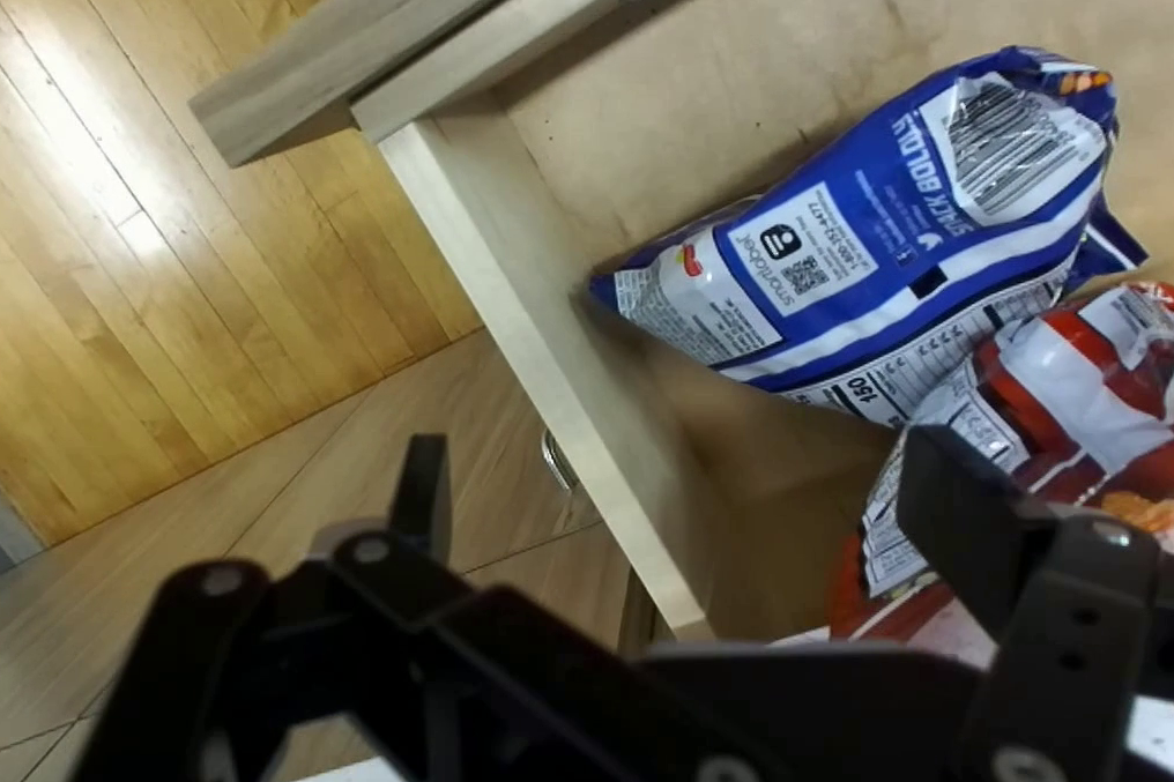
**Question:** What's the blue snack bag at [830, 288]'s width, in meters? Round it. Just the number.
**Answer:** 0.07

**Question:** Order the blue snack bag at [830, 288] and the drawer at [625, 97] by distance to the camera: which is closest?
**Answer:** blue snack bag

